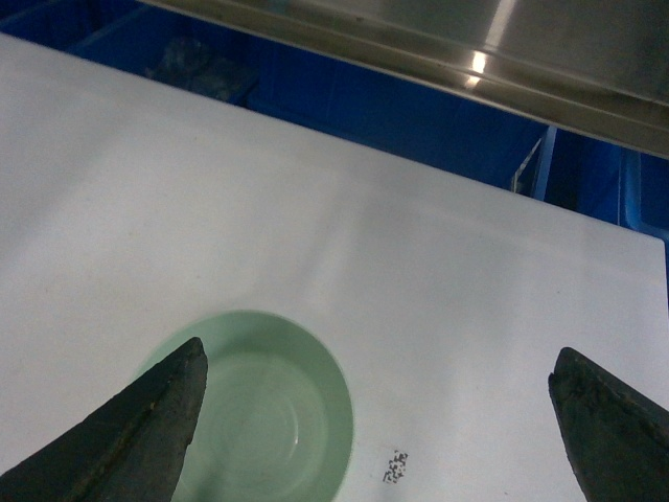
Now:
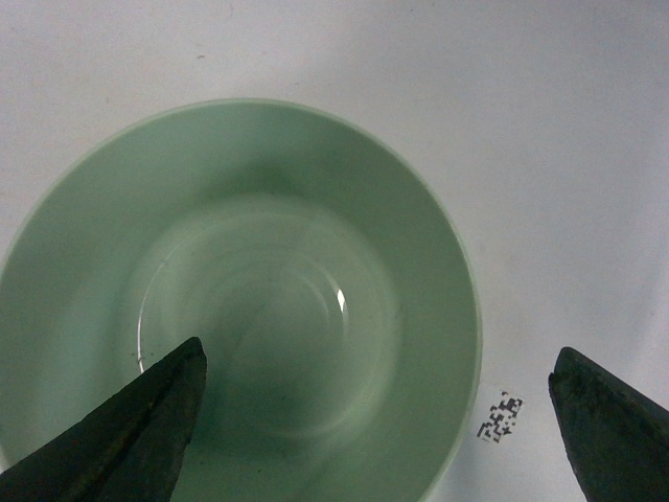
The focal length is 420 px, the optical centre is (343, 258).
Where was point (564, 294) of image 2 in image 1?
[424, 385]
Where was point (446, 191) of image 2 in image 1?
[348, 335]
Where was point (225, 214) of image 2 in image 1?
[222, 368]
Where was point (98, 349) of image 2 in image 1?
hidden
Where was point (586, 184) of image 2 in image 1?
[429, 318]
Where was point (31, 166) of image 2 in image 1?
[108, 356]
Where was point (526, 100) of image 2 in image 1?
[388, 275]
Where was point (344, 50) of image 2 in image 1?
[281, 263]
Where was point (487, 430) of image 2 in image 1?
[388, 476]
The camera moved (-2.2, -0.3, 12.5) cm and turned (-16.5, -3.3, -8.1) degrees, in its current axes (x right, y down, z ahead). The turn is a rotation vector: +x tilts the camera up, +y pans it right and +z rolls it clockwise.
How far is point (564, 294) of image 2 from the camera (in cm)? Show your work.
Match in image 1: (424, 385)
Lens distortion: small
Corrected for the turn = (424, 385) rotated by (16.5, 3.3, 8.1) degrees = (435, 273)
Parallax in x = 435 - 564 = -129 px
Pixels from centre = 435 - 343 = 92 px
Depth = (focal length * move right - pixels from centre * move ahead) / parallax = (420 * (-2.2) - 92 * 12.5) / (-129) = (-924 - 1150) / (-129) = -2074 / (-129) = 16.1 cm
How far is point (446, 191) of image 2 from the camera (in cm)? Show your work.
Match in image 1: (348, 335)
Lens distortion: small
Corrected for the turn = (348, 335) rotated by (16.5, 3.3, 8.1) degrees = (370, 215)
Parallax in x = 370 - 446 = -76 px
Pixels from centre = 370 - 343 = 27 px
Depth = (focal length * move right - pixels from centre * move ahead) / parallax = (420 * (-2.2) - 27 * 12.5) / (-76) = (-924 - 337.5) / (-76) = -1261.5 / (-76) = 16.6 cm
